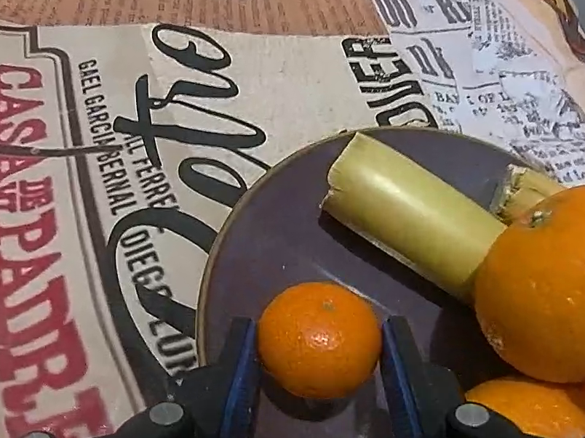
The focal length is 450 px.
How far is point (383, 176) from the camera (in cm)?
16.4
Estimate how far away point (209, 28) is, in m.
0.306
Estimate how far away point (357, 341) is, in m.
0.109
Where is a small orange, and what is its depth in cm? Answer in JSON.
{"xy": [319, 339], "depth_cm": 10.6}
